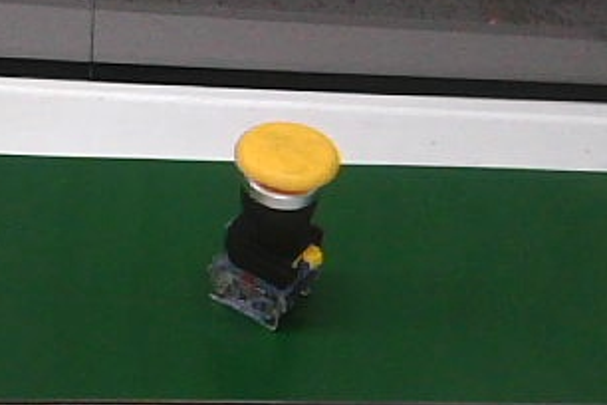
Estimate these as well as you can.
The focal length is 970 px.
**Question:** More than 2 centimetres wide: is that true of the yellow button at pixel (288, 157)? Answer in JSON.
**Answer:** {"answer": true}

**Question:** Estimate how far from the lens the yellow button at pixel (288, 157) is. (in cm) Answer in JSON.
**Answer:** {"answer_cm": 35.6}

